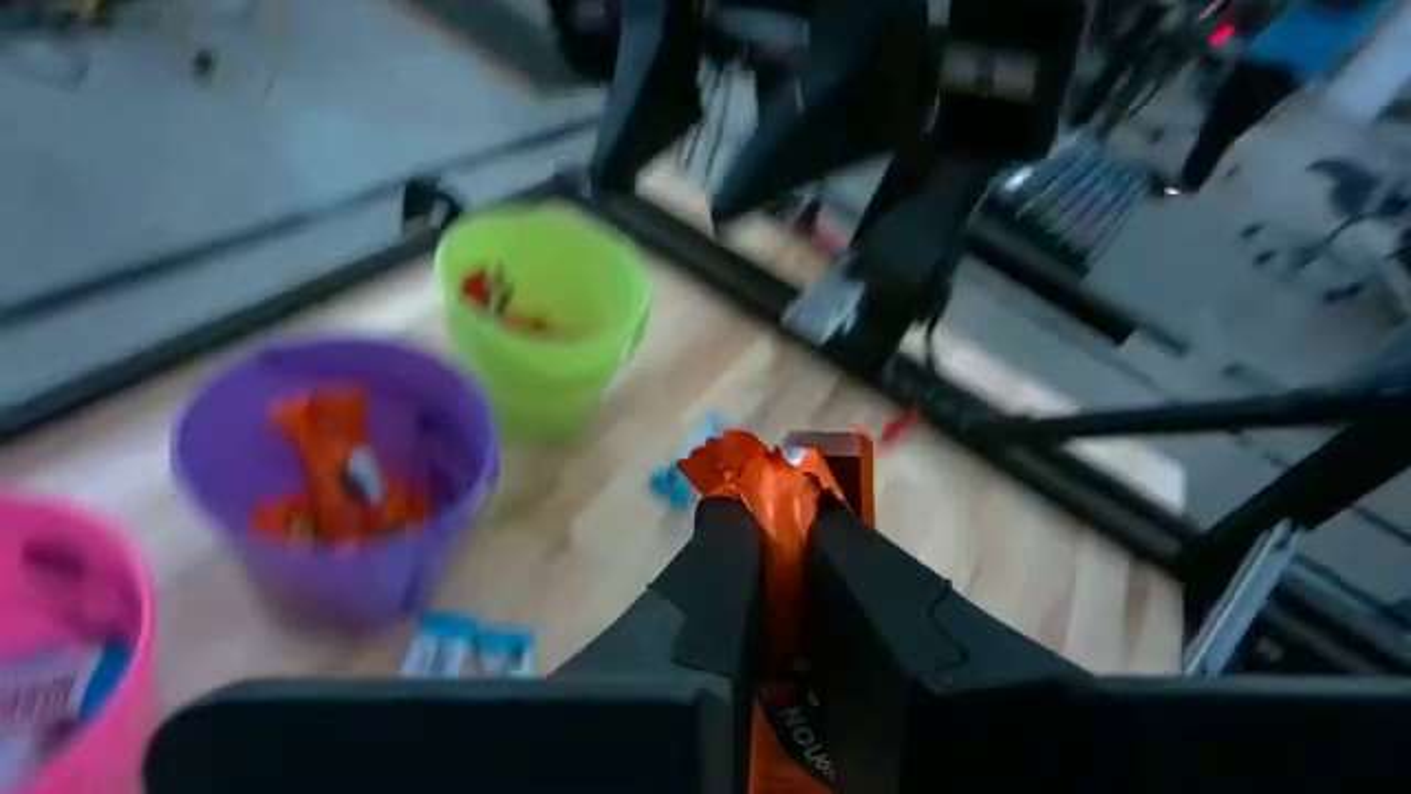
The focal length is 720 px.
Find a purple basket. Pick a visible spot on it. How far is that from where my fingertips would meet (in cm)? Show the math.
Where the fingertips would meet: at (778, 528), depth ≈ 11.0 cm
Purple basket: at (349, 587), depth ≈ 34.7 cm
Ahead = object depth − fingertip depth = 34.7 − 11.0 = 23.7 cm
Right of the fingertips ≈ -18.7 cm
Down from the fingertips ≈ 7.1 cm
Straight-line distance = √(ahead² + right² + down²) = √(23.7² + (-18.7)² + 7.1²) = 31.0 cm
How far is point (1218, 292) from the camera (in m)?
3.426
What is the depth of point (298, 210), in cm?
190.4
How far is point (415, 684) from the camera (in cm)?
3.6
